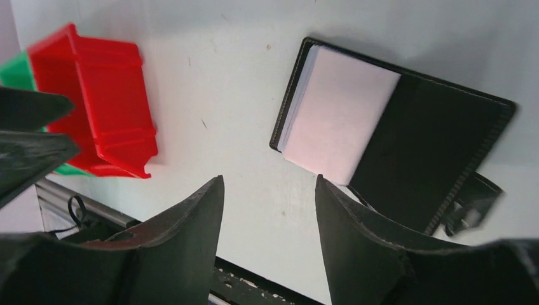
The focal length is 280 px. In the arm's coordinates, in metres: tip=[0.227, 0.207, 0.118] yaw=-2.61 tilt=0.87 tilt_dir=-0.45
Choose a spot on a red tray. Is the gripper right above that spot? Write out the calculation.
Red tray: at (86, 68)
Spot straight below the gripper: (330, 154)
Gap right in the image ≈ -0.249 m
Gap up in the image ≈ 0.076 m
Image right, in the arm's axes = (cos(yaw), sin(yaw)) = (cos(-2.61), sin(-2.61)) = (-0.862, -0.507)
Image up, in the arm's axes = (-sin(yaw), cos(yaw)) = (0.507, -0.862)
Move = gap right × image right + gap up × image up = -0.249 × (-0.862, -0.507) + 0.076 × (0.507, -0.862) = (0.253, 0.061) m
Goal = tip + move = (0.227, 0.207) + (0.253, 0.061) = (0.480, 0.268) m
Distance to move = √(0.253² + 0.061²) = 0.260 m
Lined up (within 0.02 m)? 0.260 ≥ 0.02, so no
